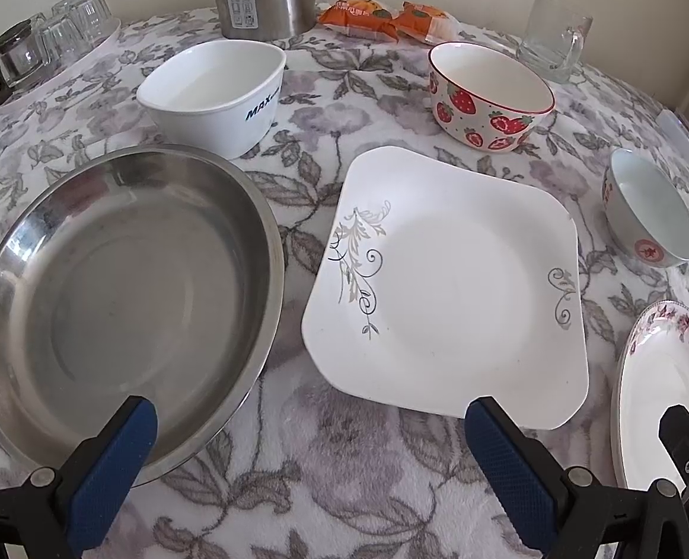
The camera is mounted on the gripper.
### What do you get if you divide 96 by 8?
Dividing 96 by 8 gives 12.

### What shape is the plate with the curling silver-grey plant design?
It is roughly square with rounded corners.

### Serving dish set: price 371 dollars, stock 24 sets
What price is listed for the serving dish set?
371 dollars

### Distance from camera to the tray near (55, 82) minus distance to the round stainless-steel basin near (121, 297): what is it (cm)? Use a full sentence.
In this image, the tray near (55, 82) is behind the round stainless-steel basin near (121, 297) by roughly 13 centimetres.

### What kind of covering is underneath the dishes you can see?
A floral-patterned cloth

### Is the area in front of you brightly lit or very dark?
Brightly lit

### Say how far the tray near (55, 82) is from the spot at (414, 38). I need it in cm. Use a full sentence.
The spot at (414, 38) lies at a distance from the tray near (55, 82) of about 50 centimetres.

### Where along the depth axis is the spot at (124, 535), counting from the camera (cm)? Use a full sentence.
The range from the camera to the spot at (124, 535) is 14 centimetres.

